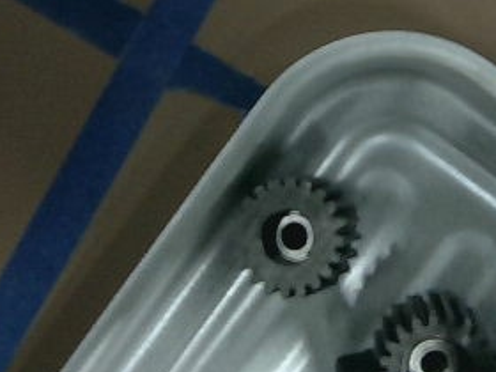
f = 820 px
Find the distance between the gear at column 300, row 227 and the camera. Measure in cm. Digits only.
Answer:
14.8
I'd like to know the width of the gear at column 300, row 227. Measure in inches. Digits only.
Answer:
0.8
